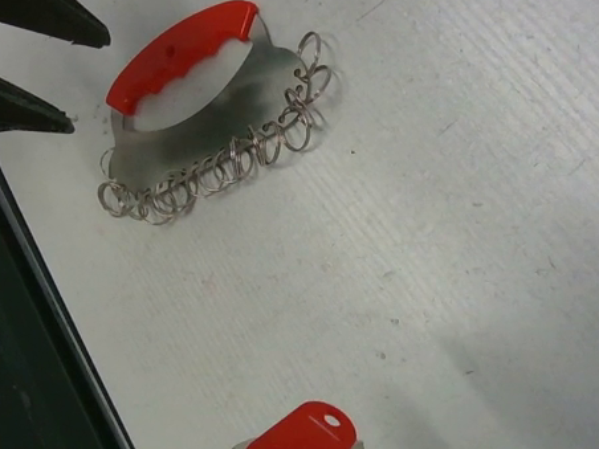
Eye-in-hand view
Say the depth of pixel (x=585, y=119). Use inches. 8.0 inches from the camera.
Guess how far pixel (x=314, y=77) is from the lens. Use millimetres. Around 256 millimetres.
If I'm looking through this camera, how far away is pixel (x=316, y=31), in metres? 0.254 metres.
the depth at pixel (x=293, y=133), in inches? That's 10.4 inches.
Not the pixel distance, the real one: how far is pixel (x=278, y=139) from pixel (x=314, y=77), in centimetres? approx 3.4 centimetres
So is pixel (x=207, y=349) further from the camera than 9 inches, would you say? yes
